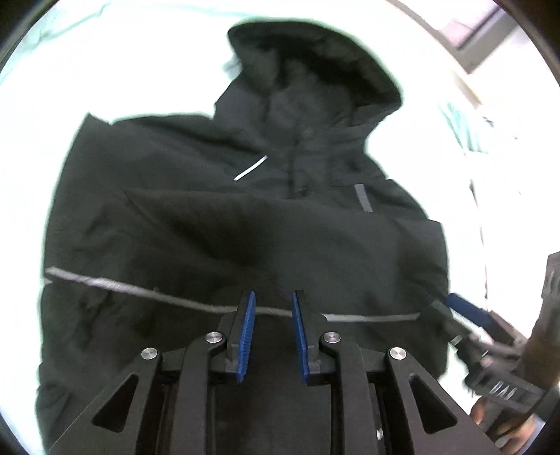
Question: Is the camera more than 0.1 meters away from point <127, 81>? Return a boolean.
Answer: true

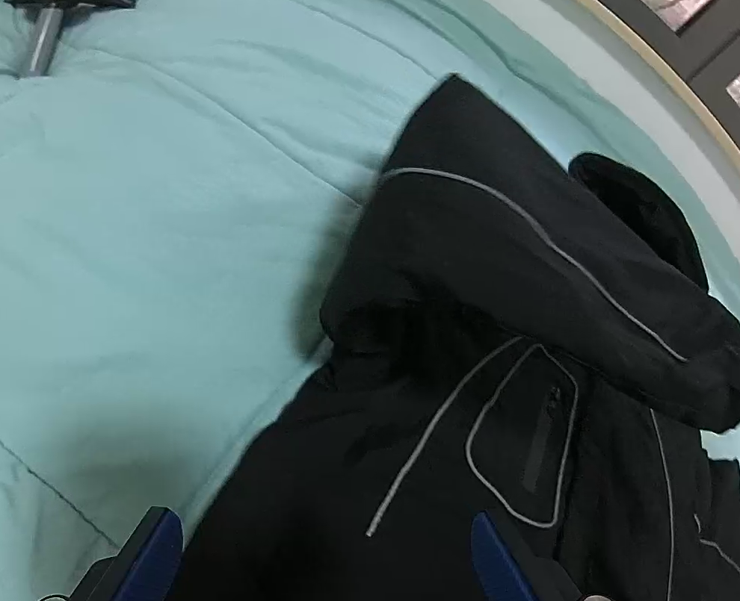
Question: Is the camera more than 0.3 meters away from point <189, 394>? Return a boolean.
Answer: false

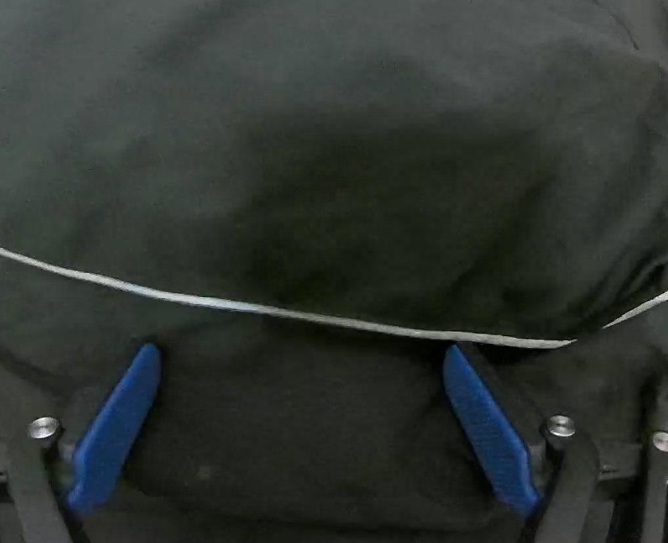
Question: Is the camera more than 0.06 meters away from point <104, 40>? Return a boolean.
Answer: true

